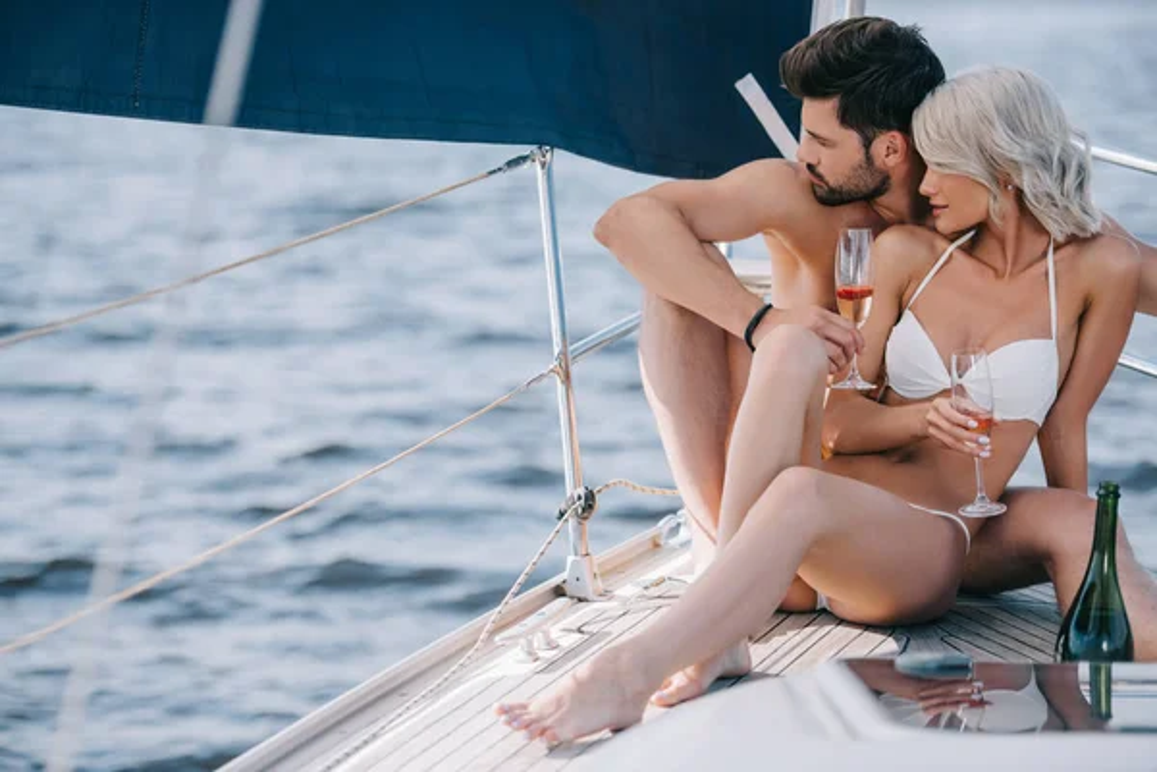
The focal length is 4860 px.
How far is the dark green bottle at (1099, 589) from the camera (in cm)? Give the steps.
Opposite edges: (1101, 482), (1100, 662)
Physical size ≈ 24.5 cm
Apparent size = √((1101 − 1100)² + (662 − 482)²) = 180 px
Distance = focal length × physical size / apparent size = 4860 × 24.5 / 180 = 661.5 cm
